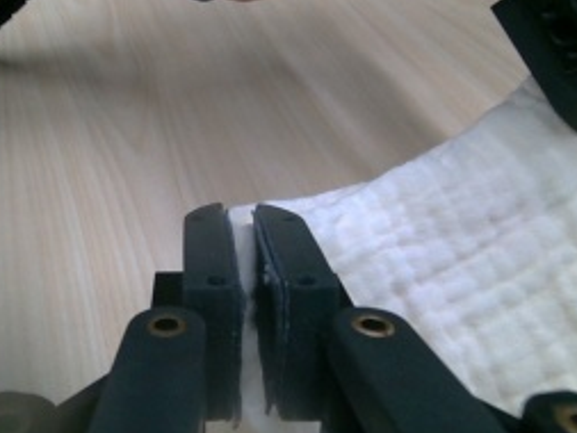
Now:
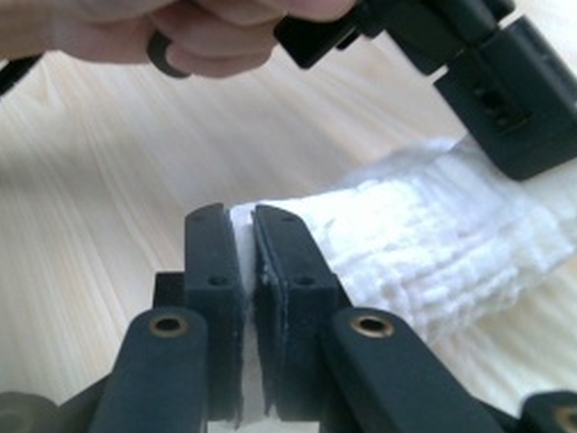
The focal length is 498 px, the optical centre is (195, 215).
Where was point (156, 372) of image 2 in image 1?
on the gripper
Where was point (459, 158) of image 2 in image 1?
moved
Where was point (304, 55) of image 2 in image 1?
moved
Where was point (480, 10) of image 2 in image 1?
moved
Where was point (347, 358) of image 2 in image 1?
on the gripper
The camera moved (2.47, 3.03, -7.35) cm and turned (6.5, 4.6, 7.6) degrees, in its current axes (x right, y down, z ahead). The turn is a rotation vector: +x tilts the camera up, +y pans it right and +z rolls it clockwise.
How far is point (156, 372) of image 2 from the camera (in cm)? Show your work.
Same point in image 1: it moves with the camera, so can't triangulate
Depth ≈ 6.1 cm
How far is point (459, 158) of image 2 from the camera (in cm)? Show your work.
Same point in image 1: it moved, so can't triangulate
Depth ≈ 14.6 cm
